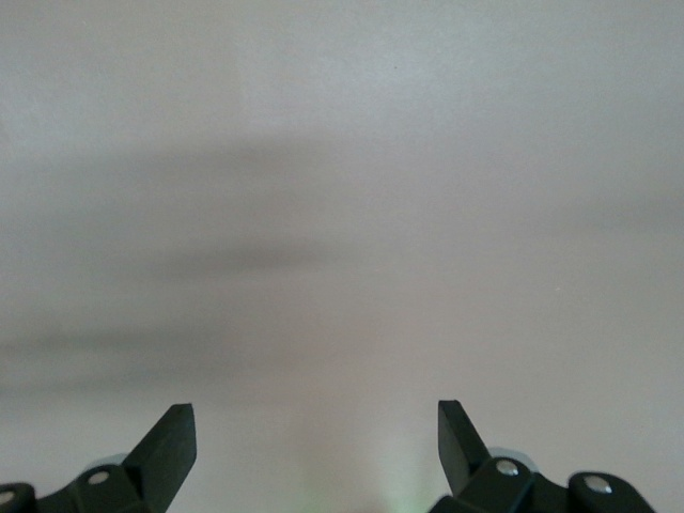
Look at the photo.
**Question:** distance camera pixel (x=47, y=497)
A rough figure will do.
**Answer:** about 11cm

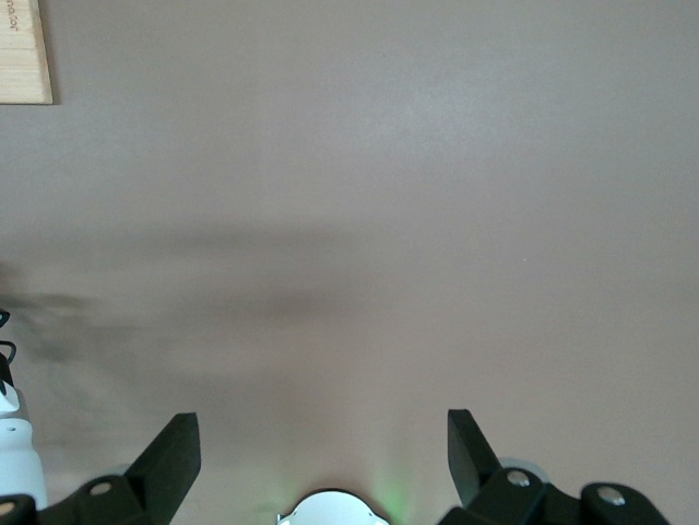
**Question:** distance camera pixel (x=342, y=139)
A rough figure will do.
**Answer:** about 57cm

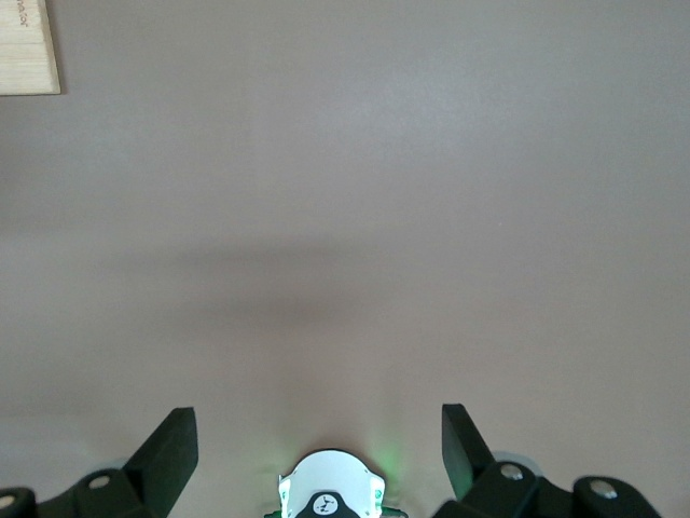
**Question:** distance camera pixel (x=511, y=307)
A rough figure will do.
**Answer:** about 67cm

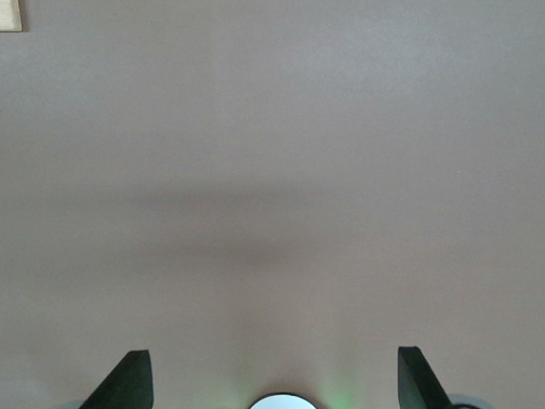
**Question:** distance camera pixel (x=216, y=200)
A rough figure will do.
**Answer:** about 67cm

